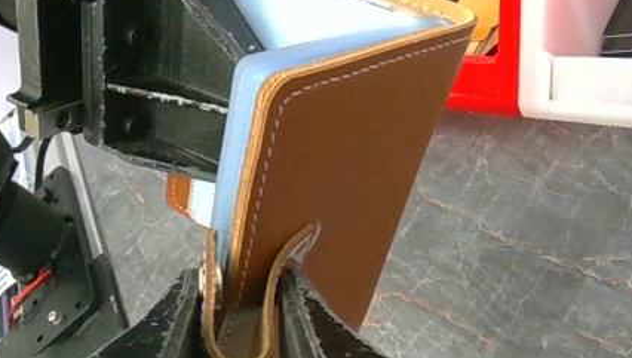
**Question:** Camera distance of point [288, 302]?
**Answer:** 0.119 metres.

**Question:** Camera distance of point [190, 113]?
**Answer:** 0.197 metres.

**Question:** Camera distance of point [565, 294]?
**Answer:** 0.289 metres.

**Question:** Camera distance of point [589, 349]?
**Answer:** 0.271 metres.

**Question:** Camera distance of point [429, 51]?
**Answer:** 0.146 metres.

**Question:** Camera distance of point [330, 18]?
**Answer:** 0.172 metres.

